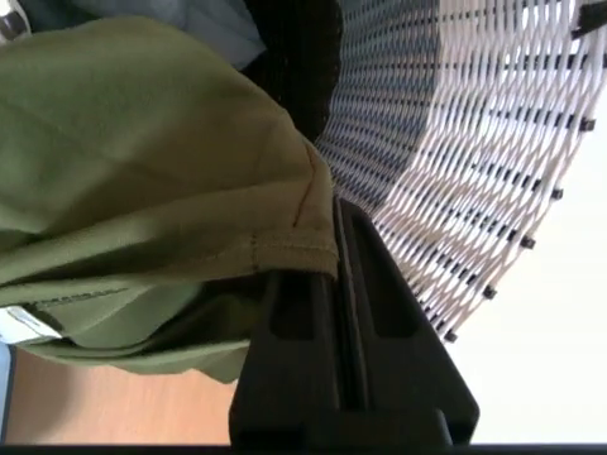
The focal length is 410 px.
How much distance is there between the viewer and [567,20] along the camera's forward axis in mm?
287

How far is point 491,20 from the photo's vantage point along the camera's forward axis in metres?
0.333

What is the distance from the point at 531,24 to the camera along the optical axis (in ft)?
1.015

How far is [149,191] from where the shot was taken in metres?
0.149

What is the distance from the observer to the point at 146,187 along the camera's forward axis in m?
0.149
